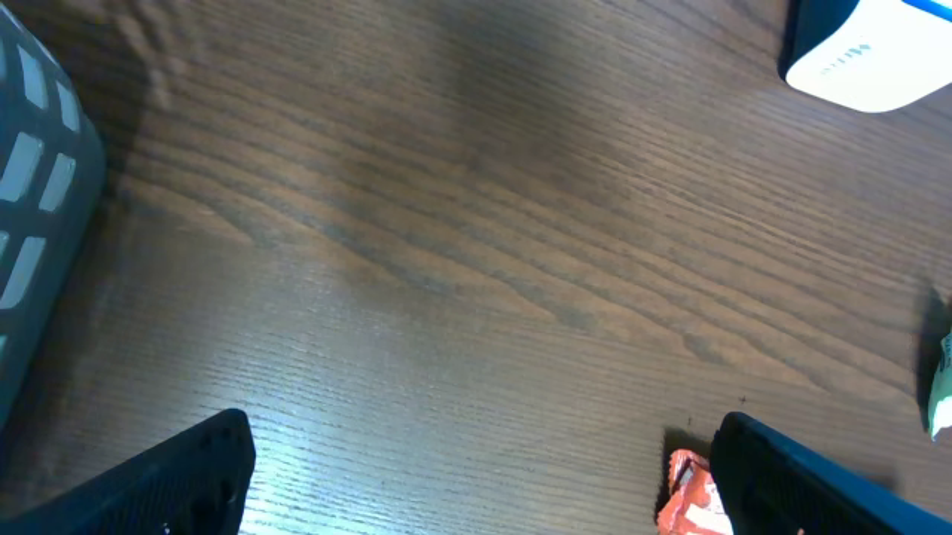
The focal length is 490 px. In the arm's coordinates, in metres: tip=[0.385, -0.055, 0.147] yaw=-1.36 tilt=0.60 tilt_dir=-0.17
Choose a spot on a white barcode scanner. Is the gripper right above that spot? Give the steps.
White barcode scanner: pixel (867, 61)
Where the gripper would land: (403, 360)
Gap right in the image ≈ 0.259 m
Gap up in the image ≈ 0.174 m
Image right, in the arm's axes = (cos(yaw), sin(yaw)) = (cos(-1.36), sin(-1.36)) = (0.209, -0.978)
Image up, in the arm's axes = (-sin(yaw), cos(yaw)) = (0.978, 0.209)
Move = gap right × image right + gap up × image up = 0.259 × (0.209, -0.978) + 0.174 × (0.978, 0.209) = (0.224, -0.217) m
New position = tip + move = (0.385, -0.055) + (0.224, -0.217) = (0.609, -0.272) m
Length of the move = √(0.224² + (-0.217)²) = 0.312 m
Lined up (within 0.02 m)? 0.312 ≥ 0.02, so no
